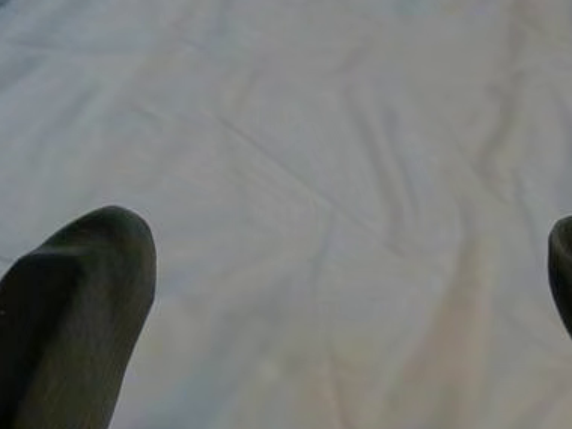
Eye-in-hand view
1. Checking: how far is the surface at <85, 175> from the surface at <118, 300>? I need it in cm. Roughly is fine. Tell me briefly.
Close to 16 cm.
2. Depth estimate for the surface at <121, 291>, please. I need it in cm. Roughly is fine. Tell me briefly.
The camera is 9 cm from the surface at <121, 291>.
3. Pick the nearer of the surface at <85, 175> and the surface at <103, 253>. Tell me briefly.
The surface at <103, 253> is closer.
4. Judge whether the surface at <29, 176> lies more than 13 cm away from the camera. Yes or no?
yes
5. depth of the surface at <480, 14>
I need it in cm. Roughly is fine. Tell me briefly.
I'd estimate 33 cm.
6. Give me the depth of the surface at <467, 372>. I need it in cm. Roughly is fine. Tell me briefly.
It's about 21 cm away.
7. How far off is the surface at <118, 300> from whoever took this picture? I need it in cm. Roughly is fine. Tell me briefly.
Looks like 9 cm.
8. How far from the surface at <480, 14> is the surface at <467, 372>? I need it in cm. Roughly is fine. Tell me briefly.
About 21 cm.
